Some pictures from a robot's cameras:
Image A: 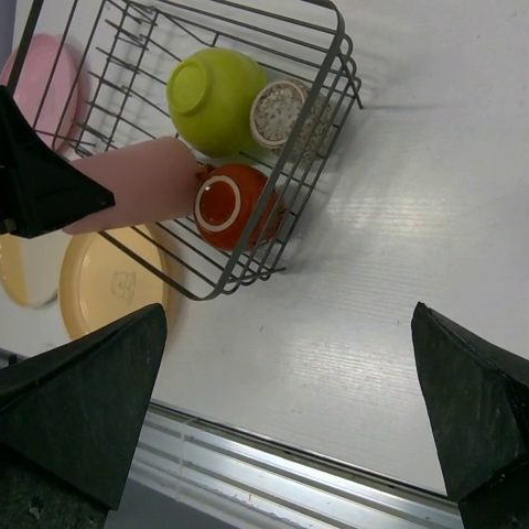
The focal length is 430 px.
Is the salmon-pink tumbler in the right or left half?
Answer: left
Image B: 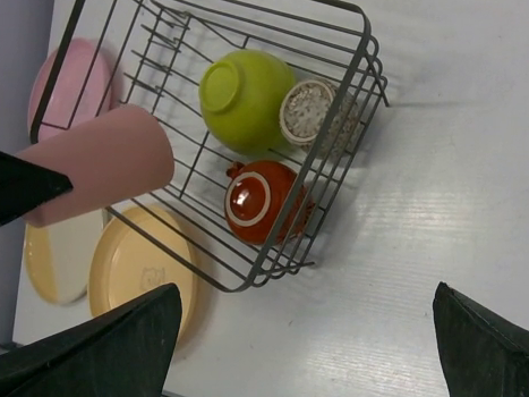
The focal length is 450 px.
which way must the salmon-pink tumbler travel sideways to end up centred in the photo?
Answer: right
